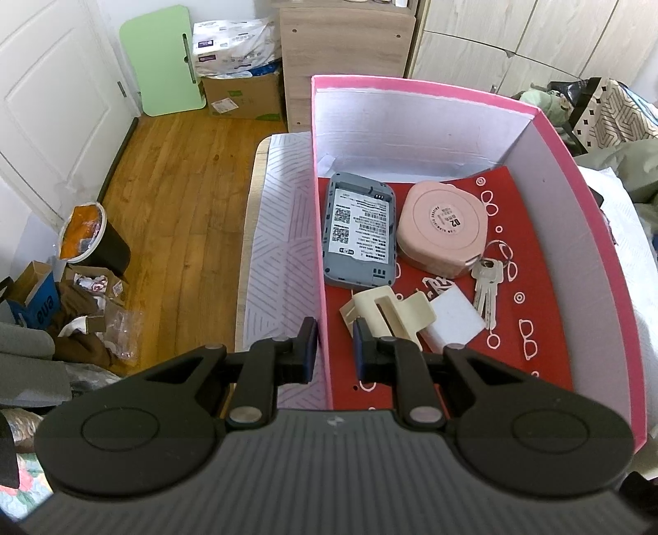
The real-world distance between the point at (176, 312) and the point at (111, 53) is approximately 47in.
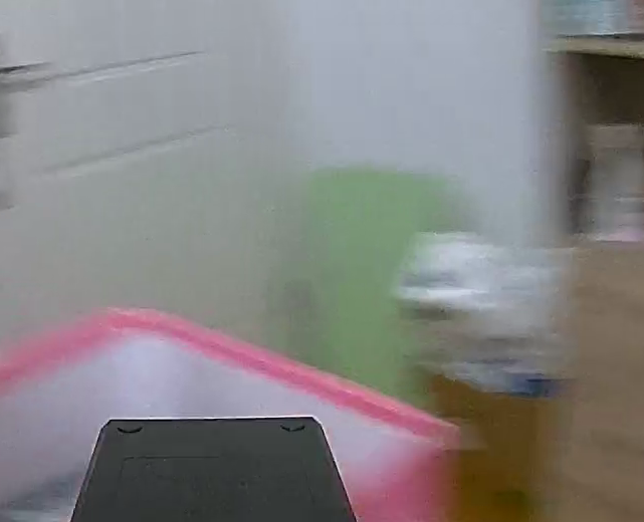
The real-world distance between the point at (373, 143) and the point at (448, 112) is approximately 8in.
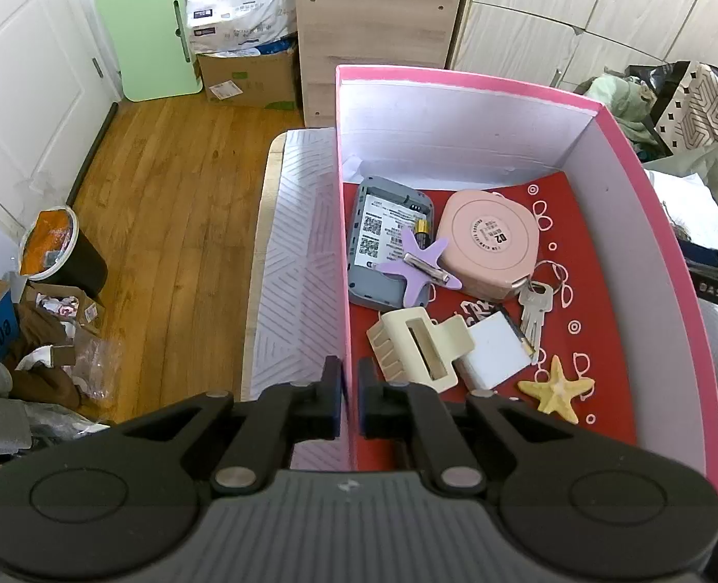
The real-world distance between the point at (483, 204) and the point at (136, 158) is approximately 53in.
